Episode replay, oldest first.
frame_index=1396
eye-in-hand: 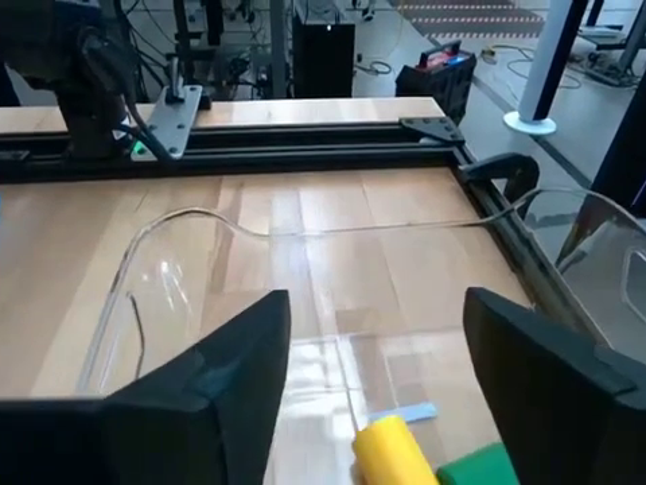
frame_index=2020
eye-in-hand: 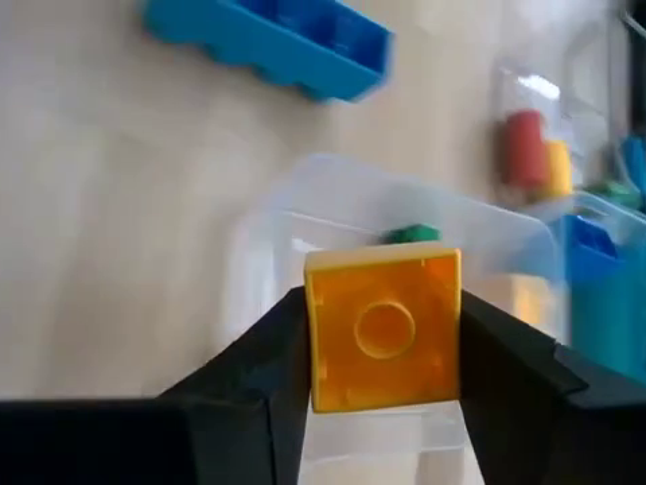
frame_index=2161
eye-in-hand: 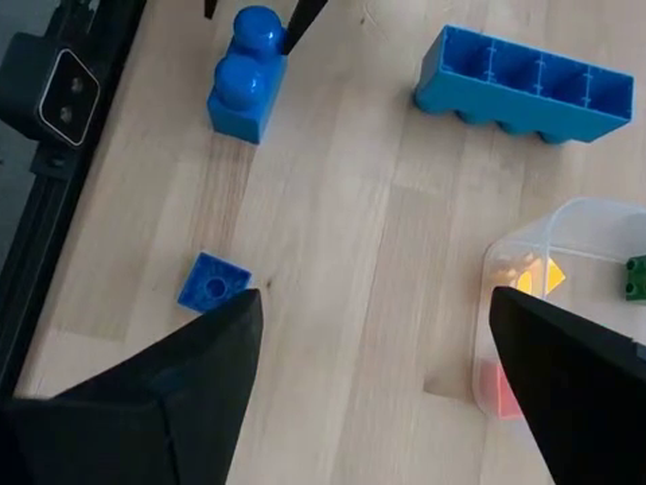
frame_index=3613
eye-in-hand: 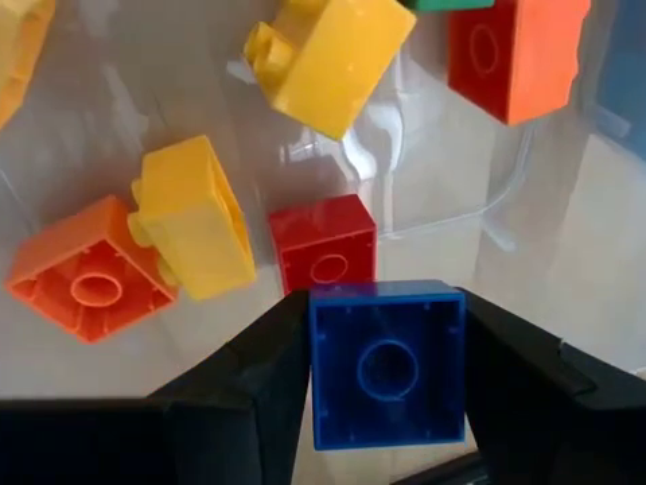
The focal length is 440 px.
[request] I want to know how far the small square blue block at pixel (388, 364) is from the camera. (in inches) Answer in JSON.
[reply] {"value_in": 3.6}
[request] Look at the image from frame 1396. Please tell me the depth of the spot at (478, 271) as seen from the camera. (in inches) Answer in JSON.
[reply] {"value_in": 13.6}
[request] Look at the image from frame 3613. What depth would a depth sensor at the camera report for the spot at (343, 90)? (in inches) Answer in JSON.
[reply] {"value_in": 4.0}
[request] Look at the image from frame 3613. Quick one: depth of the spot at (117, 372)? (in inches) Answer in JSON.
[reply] {"value_in": 7.2}
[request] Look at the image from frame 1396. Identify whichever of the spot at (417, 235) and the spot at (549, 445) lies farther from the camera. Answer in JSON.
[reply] {"value": "spot at (417, 235)"}
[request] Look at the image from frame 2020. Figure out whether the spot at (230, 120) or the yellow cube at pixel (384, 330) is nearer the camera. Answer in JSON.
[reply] {"value": "yellow cube at pixel (384, 330)"}
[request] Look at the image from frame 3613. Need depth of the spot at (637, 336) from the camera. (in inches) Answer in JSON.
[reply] {"value_in": 12.6}
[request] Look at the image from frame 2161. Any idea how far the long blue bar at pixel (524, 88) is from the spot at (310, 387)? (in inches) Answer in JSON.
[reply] {"value_in": 8.9}
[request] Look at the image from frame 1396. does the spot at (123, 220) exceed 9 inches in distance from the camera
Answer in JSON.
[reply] {"value": true}
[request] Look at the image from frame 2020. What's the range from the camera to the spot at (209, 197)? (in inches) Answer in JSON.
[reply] {"value_in": 9.6}
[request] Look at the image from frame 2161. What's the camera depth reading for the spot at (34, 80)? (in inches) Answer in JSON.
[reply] {"value_in": 8.6}
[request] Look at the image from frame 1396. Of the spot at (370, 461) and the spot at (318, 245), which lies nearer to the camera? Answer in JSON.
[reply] {"value": "spot at (370, 461)"}
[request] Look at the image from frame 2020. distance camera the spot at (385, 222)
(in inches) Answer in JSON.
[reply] {"value_in": 11.3}
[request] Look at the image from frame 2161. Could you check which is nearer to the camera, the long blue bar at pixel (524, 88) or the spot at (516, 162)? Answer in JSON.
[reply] {"value": "long blue bar at pixel (524, 88)"}
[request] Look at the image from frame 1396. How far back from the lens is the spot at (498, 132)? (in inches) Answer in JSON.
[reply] {"value_in": 102.1}
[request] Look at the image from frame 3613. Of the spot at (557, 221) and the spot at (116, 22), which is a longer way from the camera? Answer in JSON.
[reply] {"value": "spot at (557, 221)"}
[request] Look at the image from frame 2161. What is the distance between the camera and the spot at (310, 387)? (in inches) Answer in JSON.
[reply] {"value_in": 10.6}
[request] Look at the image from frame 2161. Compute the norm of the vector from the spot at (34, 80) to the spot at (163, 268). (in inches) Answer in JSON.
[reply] {"value_in": 4.7}
